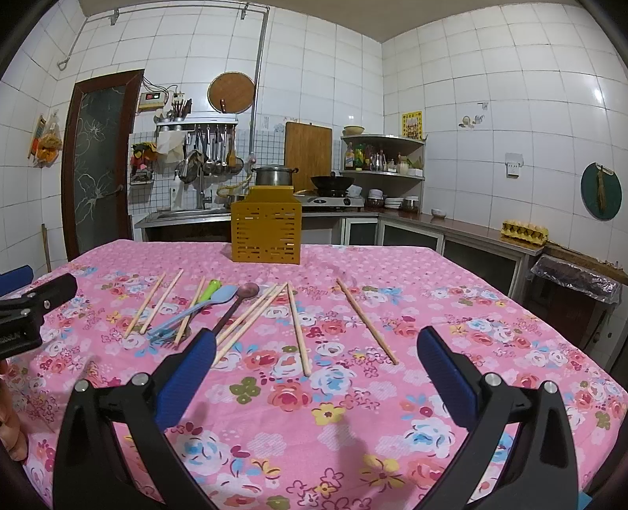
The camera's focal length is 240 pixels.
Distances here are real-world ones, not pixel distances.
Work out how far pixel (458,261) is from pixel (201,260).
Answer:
1.26 metres
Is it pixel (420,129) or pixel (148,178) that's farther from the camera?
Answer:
pixel (420,129)
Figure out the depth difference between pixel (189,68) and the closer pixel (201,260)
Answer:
0.74 metres
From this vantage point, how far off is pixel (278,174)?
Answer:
1.47 metres
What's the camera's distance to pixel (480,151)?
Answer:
1.39 metres
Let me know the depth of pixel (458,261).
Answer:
1.19 metres
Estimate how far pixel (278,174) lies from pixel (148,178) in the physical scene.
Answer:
0.87 metres
